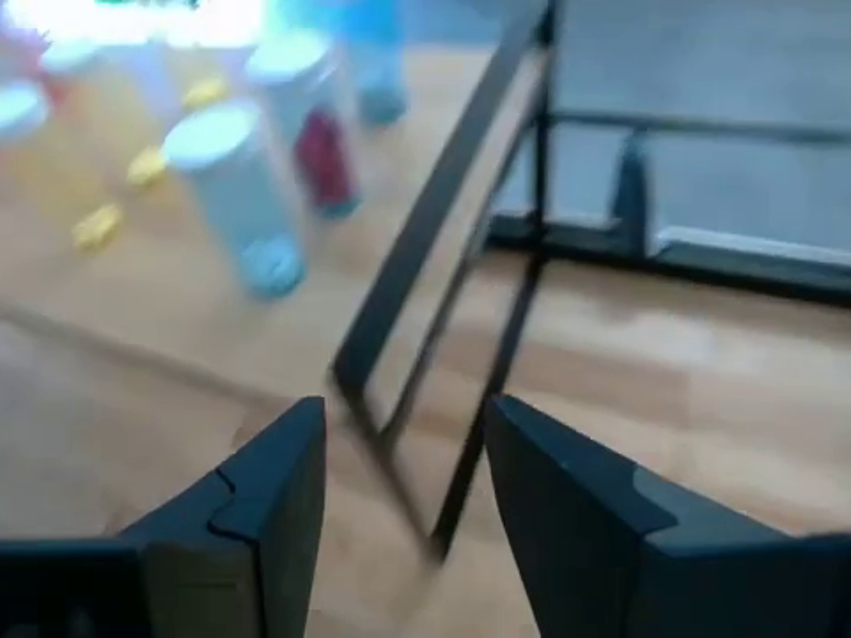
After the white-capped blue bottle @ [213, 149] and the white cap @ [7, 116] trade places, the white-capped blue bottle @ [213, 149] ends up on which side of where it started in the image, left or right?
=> Left.
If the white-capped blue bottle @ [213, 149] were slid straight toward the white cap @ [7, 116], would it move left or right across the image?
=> Left.
